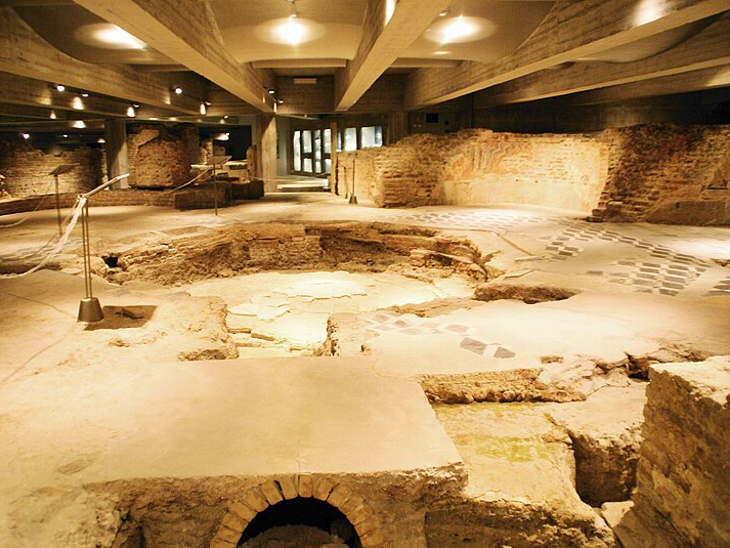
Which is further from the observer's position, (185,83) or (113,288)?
(185,83)

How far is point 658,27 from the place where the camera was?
6.68m

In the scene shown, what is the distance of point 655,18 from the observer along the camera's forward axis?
640 centimetres

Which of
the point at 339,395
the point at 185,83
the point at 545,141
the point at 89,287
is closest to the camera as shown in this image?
the point at 339,395

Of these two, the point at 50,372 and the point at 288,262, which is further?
the point at 288,262

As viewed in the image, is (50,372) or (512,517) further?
(50,372)

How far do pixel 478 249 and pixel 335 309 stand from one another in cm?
294

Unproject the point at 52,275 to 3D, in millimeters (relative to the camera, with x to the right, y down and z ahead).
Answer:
(-4305, 14, 6611)

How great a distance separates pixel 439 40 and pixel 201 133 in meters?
26.5

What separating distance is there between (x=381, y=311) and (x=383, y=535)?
2.96 m

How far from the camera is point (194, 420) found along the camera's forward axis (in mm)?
2974

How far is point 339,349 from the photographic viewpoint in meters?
4.30

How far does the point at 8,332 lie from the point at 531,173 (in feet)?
43.7

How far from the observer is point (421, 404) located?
3192mm

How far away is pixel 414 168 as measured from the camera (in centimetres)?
1410

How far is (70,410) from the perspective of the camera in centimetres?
316

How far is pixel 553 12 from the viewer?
327 inches

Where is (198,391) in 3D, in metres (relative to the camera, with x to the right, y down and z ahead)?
(-1.16, 0.82, 3.34)

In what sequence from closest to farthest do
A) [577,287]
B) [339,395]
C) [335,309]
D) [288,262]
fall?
[339,395] → [577,287] → [335,309] → [288,262]

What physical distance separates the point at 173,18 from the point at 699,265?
8255mm

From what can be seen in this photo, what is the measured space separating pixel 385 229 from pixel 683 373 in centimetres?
852

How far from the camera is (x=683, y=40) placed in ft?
30.0

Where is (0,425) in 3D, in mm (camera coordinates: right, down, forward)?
(-2277, 946, 2991)
